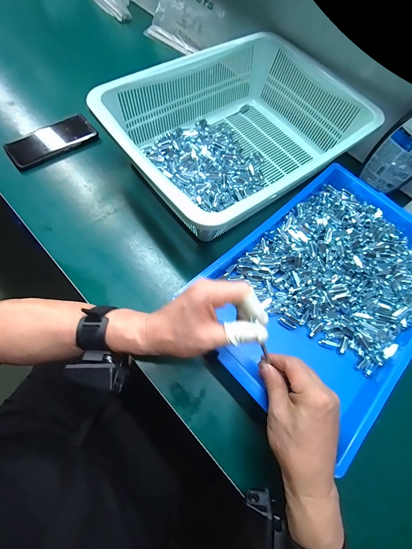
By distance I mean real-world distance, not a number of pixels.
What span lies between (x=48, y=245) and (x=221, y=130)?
16.41 inches

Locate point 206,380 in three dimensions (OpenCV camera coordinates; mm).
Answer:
(1, 151, 358)

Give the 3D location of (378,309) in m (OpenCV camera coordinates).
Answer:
(0.274, 0.056, 0.399)

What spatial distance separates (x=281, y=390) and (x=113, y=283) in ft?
0.921

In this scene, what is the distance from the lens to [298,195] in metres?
0.451

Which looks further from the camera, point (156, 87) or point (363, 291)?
point (156, 87)

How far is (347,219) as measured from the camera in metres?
0.434

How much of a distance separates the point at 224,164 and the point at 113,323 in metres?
0.356

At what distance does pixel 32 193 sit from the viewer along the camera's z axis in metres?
0.448

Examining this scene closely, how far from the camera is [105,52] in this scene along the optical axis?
2.696 ft

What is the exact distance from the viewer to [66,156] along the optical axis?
1.621ft

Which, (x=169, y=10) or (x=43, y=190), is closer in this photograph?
(x=43, y=190)

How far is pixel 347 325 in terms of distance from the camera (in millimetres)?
397

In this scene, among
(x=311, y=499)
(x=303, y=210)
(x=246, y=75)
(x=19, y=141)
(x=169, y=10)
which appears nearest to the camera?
(x=311, y=499)

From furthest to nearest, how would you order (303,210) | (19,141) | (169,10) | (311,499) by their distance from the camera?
(169,10) > (19,141) > (303,210) > (311,499)

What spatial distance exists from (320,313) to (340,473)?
198 mm

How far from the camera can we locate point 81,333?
28.1 centimetres

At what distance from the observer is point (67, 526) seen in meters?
0.260

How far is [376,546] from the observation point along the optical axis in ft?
1.240

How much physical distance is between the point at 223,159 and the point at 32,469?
54.7 cm

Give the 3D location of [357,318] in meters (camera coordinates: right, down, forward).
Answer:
(0.238, 0.070, 0.396)

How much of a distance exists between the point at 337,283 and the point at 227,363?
0.226 m

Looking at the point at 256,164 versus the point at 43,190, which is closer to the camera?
the point at 43,190
